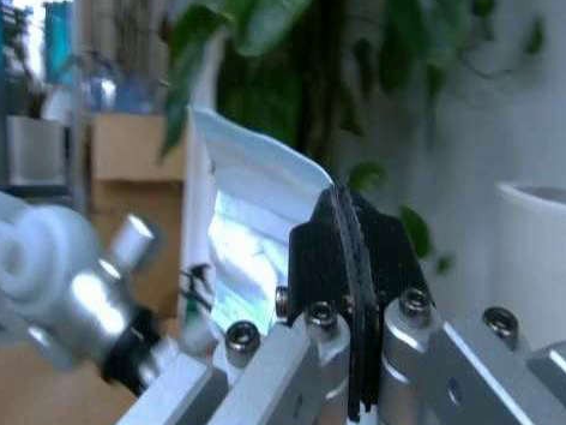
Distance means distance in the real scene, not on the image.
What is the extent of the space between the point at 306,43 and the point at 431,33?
231mm

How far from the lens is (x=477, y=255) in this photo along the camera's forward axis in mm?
988

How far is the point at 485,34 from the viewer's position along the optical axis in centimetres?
95.7

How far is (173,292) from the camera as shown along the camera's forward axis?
1.46m

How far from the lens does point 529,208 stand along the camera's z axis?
1.189 ft

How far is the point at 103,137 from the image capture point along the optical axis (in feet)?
4.17

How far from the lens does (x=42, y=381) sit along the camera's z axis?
1094 mm

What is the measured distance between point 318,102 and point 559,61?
1.755 ft

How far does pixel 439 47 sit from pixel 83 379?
1.10 meters

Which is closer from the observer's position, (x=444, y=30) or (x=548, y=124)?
(x=444, y=30)

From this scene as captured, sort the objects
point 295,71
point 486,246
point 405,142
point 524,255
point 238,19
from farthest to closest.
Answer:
point 405,142, point 486,246, point 295,71, point 238,19, point 524,255

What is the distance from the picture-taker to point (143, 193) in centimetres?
136.9

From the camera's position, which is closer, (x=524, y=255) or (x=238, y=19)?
(x=524, y=255)

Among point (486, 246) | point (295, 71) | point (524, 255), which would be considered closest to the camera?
point (524, 255)

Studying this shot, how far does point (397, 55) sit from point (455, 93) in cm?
18.8

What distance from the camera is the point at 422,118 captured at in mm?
1125

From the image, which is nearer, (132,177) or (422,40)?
(422,40)

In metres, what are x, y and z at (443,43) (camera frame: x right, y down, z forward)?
(0.287, -0.226, 0.676)

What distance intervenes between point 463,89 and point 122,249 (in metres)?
0.92

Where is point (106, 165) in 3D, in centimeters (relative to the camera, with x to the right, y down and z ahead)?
(-56.5, -11.4, 126.4)

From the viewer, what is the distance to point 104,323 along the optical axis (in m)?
0.43

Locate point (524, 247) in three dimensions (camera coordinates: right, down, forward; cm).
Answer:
(23.7, 2.6, 36.7)

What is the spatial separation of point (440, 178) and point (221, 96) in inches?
25.58
